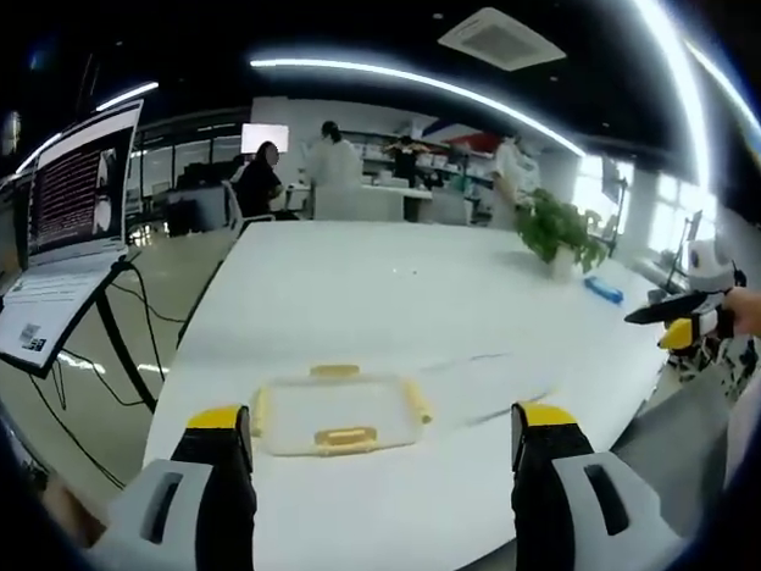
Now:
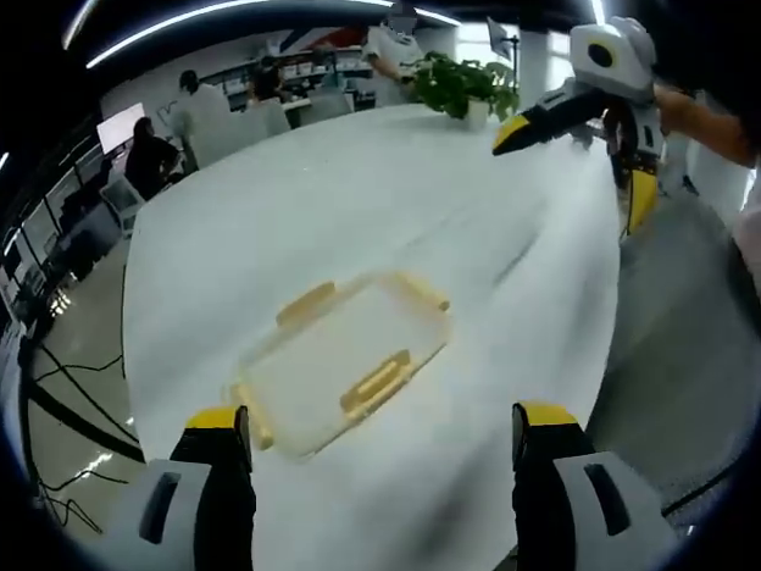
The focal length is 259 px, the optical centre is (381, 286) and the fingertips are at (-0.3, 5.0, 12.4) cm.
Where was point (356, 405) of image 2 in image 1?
[324, 444]
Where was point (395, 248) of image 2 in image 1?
[420, 363]
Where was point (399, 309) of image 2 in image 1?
[393, 406]
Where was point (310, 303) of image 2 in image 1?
[337, 372]
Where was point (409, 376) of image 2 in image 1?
[370, 449]
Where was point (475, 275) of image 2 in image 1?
[463, 409]
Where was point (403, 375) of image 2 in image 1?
[366, 444]
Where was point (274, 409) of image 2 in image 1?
[275, 418]
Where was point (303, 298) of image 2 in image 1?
[334, 366]
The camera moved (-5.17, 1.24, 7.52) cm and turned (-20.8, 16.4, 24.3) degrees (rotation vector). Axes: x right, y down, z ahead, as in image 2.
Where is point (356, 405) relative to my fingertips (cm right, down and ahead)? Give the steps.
In image 1: (324, 444)
Lens distortion: too large to triangulate
Estimated depth ≈ 16.4 cm
Right of the camera ≈ -1.7 cm
Down from the camera ≈ 8.1 cm
Offset = (right, down, depth) − fingertips = (-1.7, 8.1, 16.4) − (-0.3, 5.0, 12.4) = (-1.4, 3.1, 4.0) cm
Would closing now pinch that exact spot? no
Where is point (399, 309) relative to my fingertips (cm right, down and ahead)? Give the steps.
In image 1: (393, 406)
Lens distortion: too large to triangulate
Estimated depth ≈ 24.0 cm
Right of the camera = (x − centre x) × depth / focal length = (399 − 381) × 24.0 / 259 = 1.7 cm
Down from the camera = (y − centre y) × depth / focal length = (309 − 286) × 24.0 / 259 = 2.1 cm
Offset = (right, down, depth) − fingertips = (1.7, 2.1, 24.0) − (-0.3, 5.0, 12.4) = (2.0, -2.9, 11.6) cm
Would closing now pinch that exact spot? no
